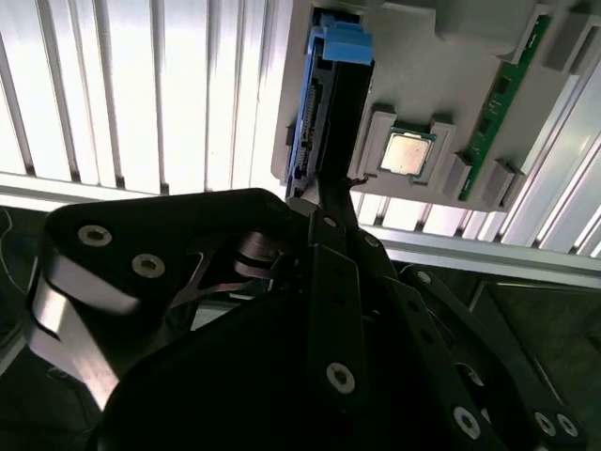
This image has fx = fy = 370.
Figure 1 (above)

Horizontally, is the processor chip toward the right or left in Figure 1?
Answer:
right
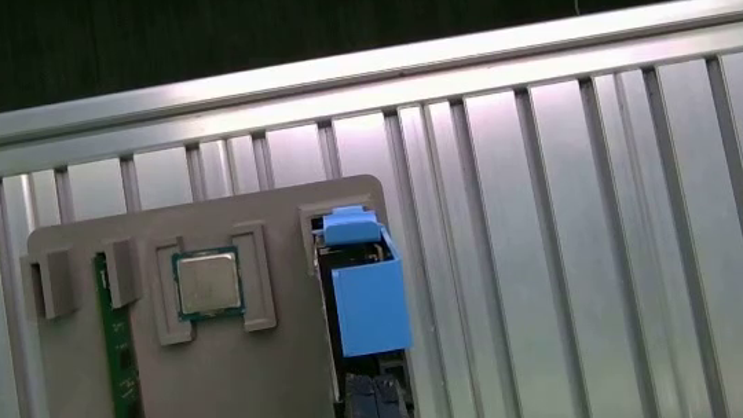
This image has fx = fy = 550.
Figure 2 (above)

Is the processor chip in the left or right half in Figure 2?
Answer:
left
